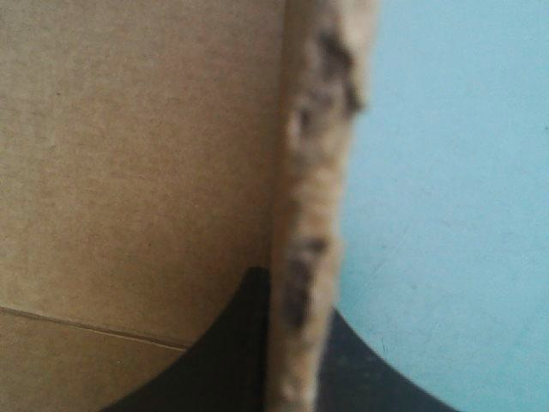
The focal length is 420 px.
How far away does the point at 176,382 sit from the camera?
0.07m

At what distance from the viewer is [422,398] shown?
63 millimetres

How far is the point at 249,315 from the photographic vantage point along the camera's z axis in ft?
0.30

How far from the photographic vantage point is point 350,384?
0.07 metres

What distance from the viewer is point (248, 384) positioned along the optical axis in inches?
2.63

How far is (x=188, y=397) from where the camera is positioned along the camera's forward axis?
0.06m
